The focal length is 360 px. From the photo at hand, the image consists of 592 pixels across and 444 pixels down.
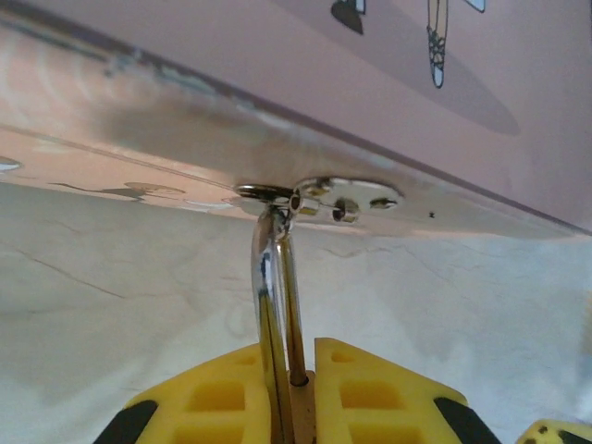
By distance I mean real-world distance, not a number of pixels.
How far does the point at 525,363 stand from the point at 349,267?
268mm

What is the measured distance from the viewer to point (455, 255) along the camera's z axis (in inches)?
10.08

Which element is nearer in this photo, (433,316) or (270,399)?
(270,399)

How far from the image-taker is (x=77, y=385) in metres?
0.11

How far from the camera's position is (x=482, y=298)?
0.927 feet

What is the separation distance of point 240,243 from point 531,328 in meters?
0.34

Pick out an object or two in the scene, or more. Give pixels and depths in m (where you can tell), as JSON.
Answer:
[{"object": "brass padlock", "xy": [301, 411], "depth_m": 0.070}, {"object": "clasp", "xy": [319, 195]}]

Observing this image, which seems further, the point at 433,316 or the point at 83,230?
the point at 433,316

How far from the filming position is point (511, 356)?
0.32 metres

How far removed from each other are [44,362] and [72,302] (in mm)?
18

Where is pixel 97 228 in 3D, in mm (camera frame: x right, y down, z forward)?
(-62, 2, 116)

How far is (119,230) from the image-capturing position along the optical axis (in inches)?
4.72

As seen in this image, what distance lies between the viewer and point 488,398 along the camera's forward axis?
0.960ft

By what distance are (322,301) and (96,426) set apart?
0.337 ft

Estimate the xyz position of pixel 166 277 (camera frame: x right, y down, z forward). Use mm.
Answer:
(-44, 20, 130)

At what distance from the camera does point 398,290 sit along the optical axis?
21.4 cm

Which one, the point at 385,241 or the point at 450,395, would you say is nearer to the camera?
the point at 450,395

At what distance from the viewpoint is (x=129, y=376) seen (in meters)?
0.12
